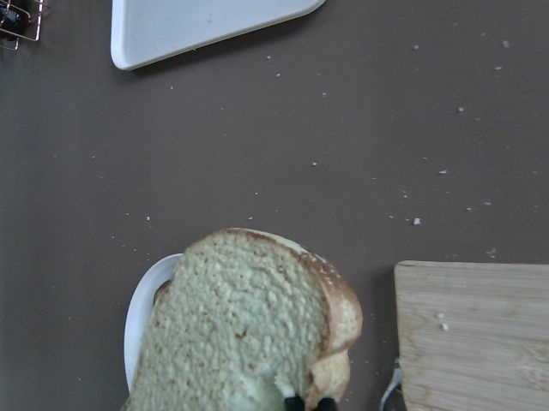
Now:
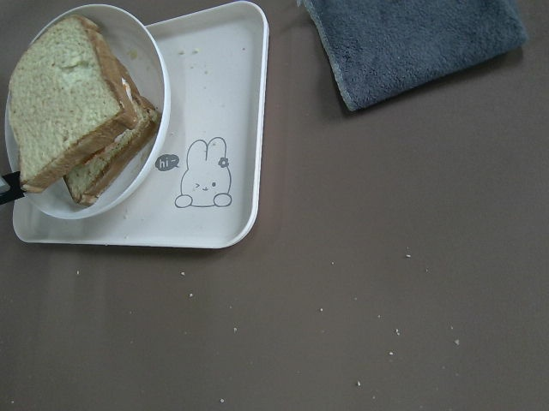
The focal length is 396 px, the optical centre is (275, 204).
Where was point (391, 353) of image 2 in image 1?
[503, 67]
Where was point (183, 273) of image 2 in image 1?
[271, 55]
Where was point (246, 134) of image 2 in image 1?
out of view
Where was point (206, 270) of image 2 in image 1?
[294, 44]
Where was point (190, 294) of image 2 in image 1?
[279, 73]
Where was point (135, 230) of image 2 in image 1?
[222, 29]
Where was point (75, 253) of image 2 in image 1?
[168, 69]
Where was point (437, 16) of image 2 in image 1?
out of view
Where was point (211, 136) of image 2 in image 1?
out of view
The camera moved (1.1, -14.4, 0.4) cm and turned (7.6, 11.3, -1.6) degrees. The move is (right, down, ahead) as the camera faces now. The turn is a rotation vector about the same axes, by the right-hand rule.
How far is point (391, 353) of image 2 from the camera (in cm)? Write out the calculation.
Match in image 1: (503, 67)
Lens distortion: small
Corrected for the turn = (503, 67) rotated by (-7.6, -11.3, 1.6) degrees = (405, 137)
Parallax in y = 137 − 353 = -216 px
Pixels from centre = 137 − 204 = -67 px
Depth = (focal length × move down − pixels from centre × move ahead) ÷ parallax = (396 × (-14.4) − (-67) × 0.4) ÷ (-216) = (-5702.4 − (-26.8)) ÷ (-216) = -5675.6 ÷ (-216) = 26.3 cm
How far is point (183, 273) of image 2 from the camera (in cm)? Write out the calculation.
Match in image 1: (271, 55)
Lens distortion: small
Corrected for the turn = (271, 55) rotated by (-7.6, -11.3, 1.6) degrees = (197, 109)
Parallax in y = 109 − 273 = -164 px
Pixels from centre = 109 − 204 = -95 px
Depth = (focal length × move down − pixels from centre × move ahead) ÷ parallax = (396 × (-14.4) − (-95) × 0.4) ÷ (-164) = (-5702.4 − (-38)) ÷ (-164) = -5664.4 ÷ (-164) = 34.5 cm
